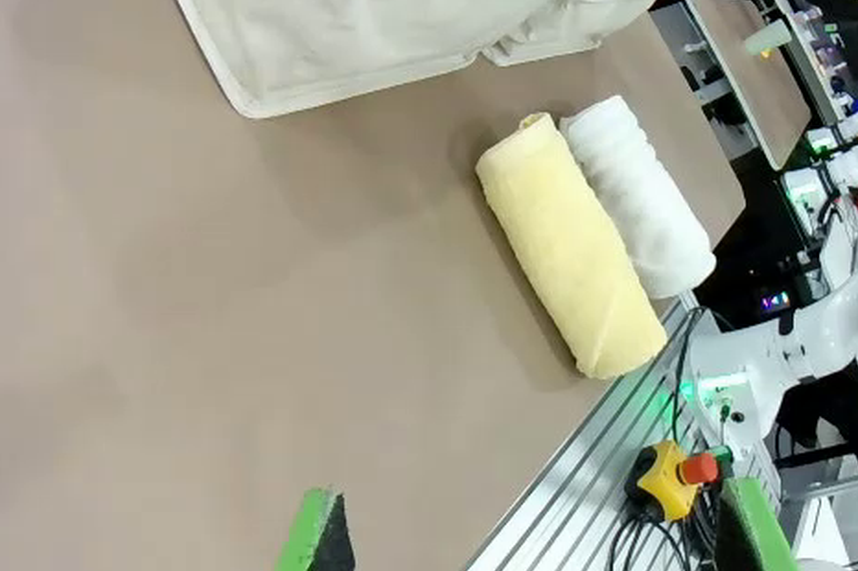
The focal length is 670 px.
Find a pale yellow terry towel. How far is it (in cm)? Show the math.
Pixel: (568, 245)
Opposite edges: (508, 138), (635, 367)
Size in pixels = √((635 - 508)² + (367 - 138)²) = 262 px
True size ≈ 20.7 cm
Depth = focal length · true size / size in pixels = 670 · 20.7 / 262 = 52.9 cm
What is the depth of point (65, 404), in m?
0.26
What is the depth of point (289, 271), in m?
0.38
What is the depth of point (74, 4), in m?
0.30
